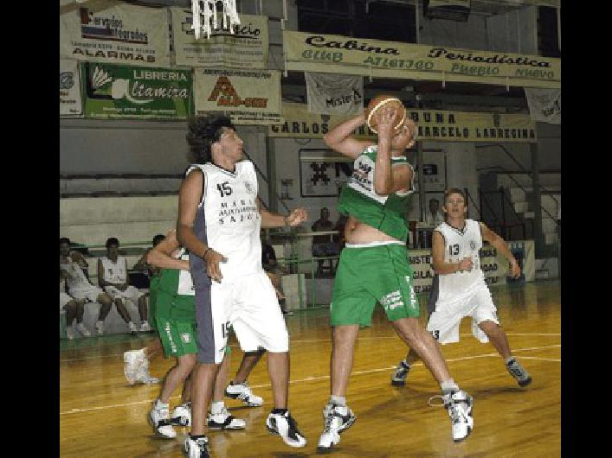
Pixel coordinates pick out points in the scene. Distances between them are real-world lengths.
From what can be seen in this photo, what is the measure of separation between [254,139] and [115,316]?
743 centimetres

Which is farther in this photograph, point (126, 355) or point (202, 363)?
point (126, 355)

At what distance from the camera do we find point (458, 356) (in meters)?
10.1

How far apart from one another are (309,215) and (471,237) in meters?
15.1

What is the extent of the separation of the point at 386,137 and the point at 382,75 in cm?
1476

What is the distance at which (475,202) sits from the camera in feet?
87.2

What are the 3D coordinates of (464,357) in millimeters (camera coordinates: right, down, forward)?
(1707, 1385, 9999)

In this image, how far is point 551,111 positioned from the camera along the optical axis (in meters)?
23.0

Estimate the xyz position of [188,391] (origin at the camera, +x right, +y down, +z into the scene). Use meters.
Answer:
(-0.84, 1.17, 6.66)

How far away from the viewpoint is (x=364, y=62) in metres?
19.7

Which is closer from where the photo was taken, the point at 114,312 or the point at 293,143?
the point at 114,312

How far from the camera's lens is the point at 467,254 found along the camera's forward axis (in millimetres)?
8141

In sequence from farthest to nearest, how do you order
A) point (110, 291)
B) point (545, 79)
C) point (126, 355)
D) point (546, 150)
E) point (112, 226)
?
point (546, 150) > point (545, 79) > point (112, 226) > point (110, 291) > point (126, 355)

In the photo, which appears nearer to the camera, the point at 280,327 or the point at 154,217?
the point at 280,327

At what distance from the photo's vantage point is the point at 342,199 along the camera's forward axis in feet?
19.4

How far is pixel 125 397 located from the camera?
8.56 metres

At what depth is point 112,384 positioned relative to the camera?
9.56m

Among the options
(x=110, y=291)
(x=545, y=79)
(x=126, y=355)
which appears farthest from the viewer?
(x=545, y=79)

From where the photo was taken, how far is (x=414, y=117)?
21.4 m

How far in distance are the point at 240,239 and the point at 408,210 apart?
43.9 inches

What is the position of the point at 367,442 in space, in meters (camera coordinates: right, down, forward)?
(0.38, 1.32, 5.76)

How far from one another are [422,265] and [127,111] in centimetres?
742

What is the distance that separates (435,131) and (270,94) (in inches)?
208
